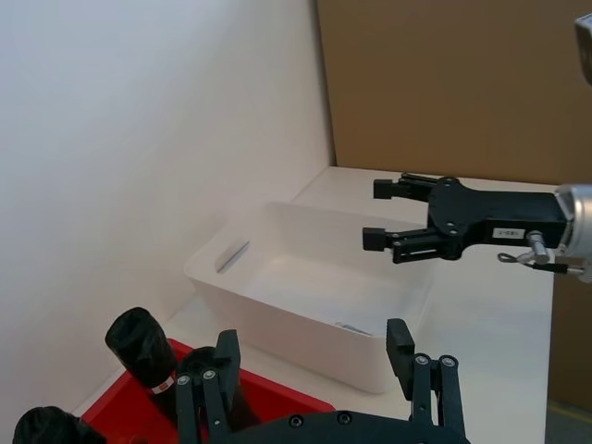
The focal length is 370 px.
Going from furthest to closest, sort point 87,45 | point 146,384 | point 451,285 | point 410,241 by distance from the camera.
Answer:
point 451,285 → point 87,45 → point 146,384 → point 410,241

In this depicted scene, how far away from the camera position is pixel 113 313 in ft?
1.576

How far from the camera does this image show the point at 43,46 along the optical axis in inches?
14.98

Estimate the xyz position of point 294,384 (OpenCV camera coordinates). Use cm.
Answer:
(-0.4, 20.0, 43.4)

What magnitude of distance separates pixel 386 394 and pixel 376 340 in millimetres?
113

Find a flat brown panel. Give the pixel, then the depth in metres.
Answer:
[444,83], 0.717 metres

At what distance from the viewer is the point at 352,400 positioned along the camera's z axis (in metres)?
0.407

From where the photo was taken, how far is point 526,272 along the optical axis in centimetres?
53.2

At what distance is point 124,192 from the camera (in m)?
0.477

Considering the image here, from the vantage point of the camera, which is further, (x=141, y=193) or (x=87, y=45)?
(x=141, y=193)

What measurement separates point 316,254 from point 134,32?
0.401m

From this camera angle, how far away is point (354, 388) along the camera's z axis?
1.370ft

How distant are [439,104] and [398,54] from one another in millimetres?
133

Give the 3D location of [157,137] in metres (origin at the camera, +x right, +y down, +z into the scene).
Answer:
(-0.198, -0.112, 0.513)

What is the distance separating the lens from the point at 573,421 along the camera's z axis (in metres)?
0.959

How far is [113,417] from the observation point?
383mm

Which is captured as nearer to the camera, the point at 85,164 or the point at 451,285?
the point at 85,164

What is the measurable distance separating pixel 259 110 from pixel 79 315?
45.6 centimetres
